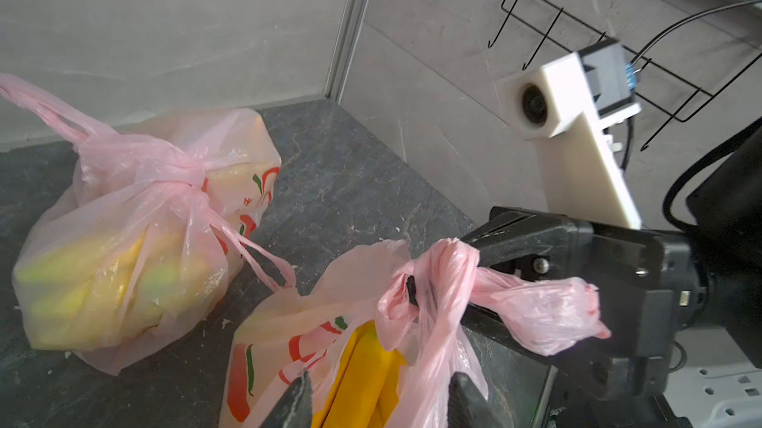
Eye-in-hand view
Prompt: Determine whether the plastic bag at pixel x=132, y=255 is within 20 centimetres of the end-effector fingertips. Answer yes or no.
Response: no

